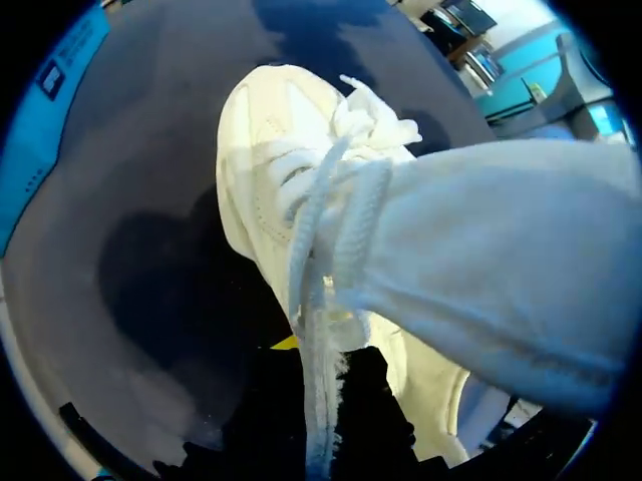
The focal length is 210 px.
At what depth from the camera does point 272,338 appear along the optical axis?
0.140 metres

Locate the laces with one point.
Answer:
(326, 230)

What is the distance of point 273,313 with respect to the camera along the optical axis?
0.465 ft

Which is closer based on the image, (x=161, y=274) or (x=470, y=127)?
(x=161, y=274)

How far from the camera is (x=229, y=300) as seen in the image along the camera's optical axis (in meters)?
0.133

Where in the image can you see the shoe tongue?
(502, 282)

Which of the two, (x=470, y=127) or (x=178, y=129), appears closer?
(x=178, y=129)

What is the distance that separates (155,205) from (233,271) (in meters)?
0.077

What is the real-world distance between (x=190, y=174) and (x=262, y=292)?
0.328 ft

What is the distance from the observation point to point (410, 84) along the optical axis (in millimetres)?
195

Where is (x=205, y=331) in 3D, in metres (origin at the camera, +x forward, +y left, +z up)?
(0.126, 0.081, -0.061)

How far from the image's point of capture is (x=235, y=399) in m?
0.128

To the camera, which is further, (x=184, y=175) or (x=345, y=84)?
(x=345, y=84)

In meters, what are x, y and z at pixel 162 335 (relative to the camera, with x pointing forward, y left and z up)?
(0.115, 0.116, -0.066)

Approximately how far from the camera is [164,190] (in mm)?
121

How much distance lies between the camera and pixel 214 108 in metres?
0.131

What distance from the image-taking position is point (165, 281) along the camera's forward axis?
0.119 meters

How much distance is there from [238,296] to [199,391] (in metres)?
0.093

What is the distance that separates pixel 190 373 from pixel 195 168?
155 millimetres
